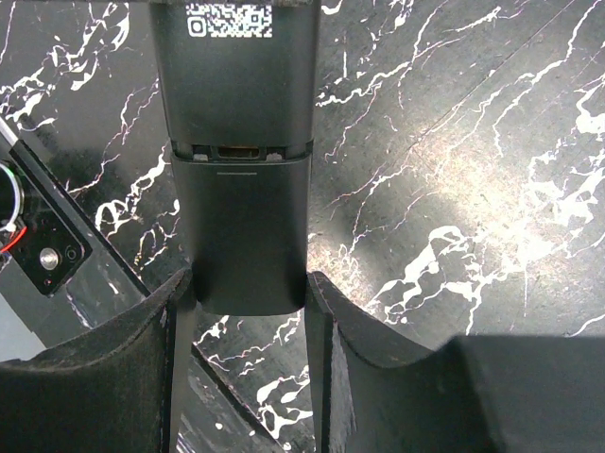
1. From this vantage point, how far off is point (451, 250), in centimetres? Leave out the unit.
28.8
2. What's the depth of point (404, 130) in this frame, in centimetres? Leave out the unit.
28.6
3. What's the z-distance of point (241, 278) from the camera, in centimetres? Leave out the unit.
13.3
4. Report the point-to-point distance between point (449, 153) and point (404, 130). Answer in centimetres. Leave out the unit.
3.4
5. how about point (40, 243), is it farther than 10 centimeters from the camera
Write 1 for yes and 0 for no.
1
